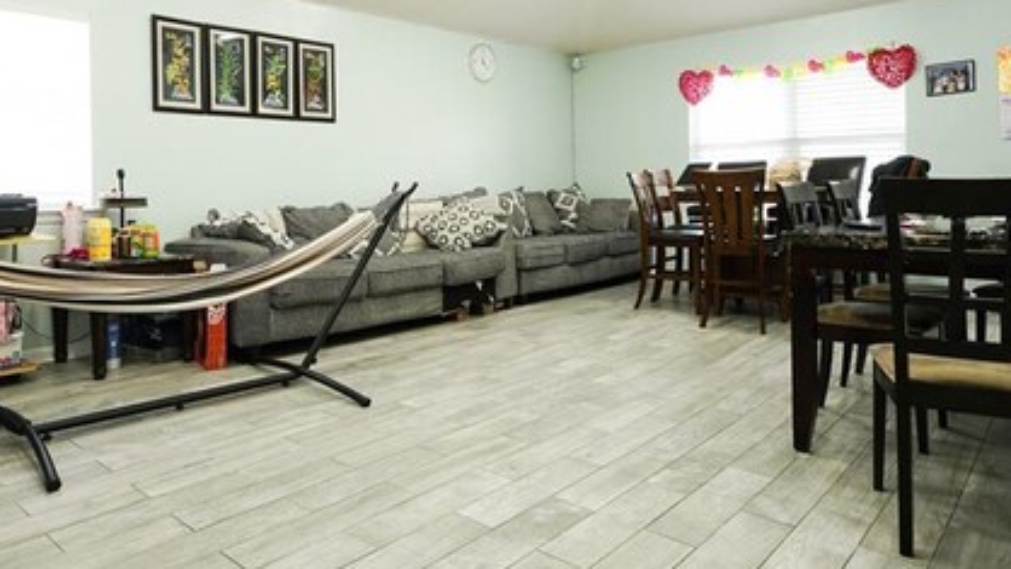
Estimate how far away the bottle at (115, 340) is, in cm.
350.2
